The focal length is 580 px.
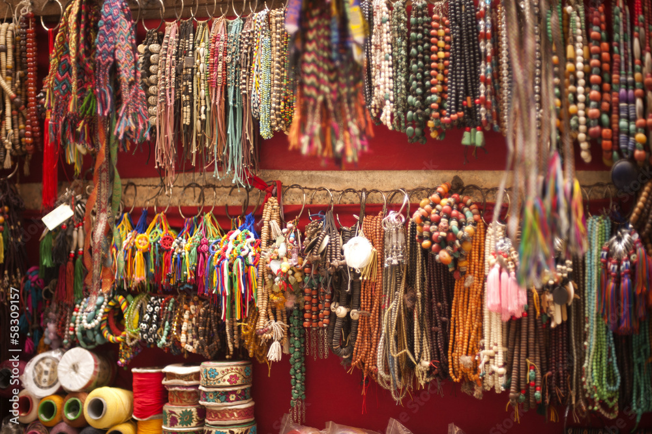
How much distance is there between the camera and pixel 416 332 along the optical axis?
2.85m

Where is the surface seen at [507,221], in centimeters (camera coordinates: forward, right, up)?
(281, 88, -2)

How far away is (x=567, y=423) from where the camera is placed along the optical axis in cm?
285

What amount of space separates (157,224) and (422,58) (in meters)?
1.71

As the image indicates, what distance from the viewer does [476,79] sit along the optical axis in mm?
2672

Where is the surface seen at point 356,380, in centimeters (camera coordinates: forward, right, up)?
(314, 17, -89)

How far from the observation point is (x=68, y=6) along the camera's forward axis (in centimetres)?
312

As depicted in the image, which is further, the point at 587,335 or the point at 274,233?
the point at 274,233

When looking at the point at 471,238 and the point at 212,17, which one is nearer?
the point at 471,238

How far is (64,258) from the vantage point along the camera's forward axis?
129 inches

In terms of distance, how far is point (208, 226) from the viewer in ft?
10.5

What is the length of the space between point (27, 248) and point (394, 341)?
2399mm

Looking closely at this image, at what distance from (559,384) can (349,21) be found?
1.94 meters

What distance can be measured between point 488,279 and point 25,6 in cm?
305

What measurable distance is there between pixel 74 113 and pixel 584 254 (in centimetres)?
263

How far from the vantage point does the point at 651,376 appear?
255cm

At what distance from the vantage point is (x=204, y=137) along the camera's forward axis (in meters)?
3.19

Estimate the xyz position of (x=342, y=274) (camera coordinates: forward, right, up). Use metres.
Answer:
(2.96, 0.09, -0.29)

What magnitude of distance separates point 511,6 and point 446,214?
4.11ft

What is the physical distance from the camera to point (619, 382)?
252cm

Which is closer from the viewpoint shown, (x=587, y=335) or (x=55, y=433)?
(x=587, y=335)
